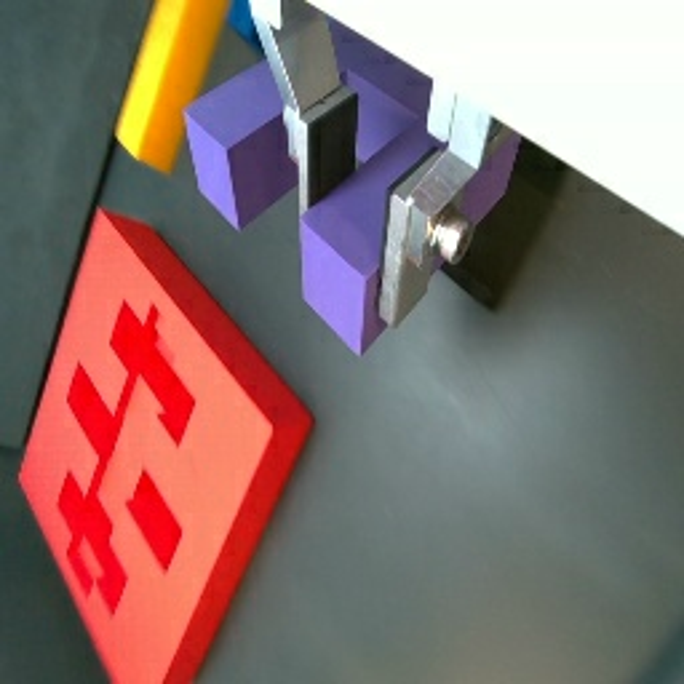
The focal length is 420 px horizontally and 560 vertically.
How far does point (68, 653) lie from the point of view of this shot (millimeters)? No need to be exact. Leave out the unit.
405
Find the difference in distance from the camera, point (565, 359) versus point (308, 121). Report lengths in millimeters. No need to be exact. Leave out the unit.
103
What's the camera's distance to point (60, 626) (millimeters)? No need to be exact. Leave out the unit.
416
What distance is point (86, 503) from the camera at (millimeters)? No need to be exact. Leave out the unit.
382
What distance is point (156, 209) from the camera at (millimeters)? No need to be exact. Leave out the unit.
405
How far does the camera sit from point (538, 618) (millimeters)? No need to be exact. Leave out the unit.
241
